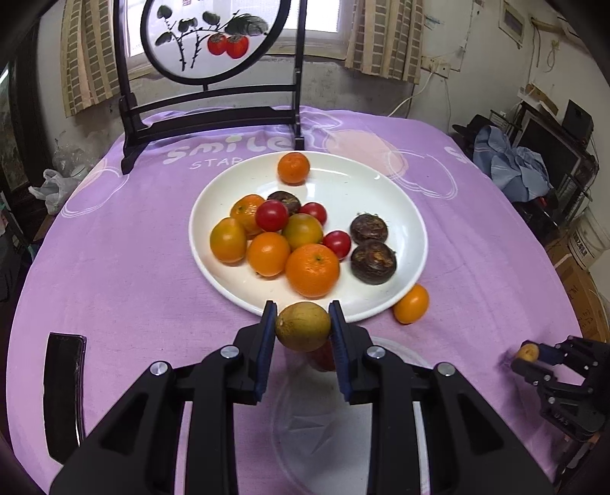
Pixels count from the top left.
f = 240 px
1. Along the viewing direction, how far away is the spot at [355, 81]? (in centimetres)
The camera is 85 cm from the spot at [355, 81].
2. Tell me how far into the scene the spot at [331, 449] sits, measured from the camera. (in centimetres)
Maybe 13 cm.
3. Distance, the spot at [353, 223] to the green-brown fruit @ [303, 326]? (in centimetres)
Best guess: 17 cm.
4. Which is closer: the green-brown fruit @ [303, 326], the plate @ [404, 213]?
That would be the green-brown fruit.
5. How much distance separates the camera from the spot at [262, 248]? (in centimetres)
20 cm or so.
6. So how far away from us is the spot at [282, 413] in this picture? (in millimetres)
Maybe 148 mm.
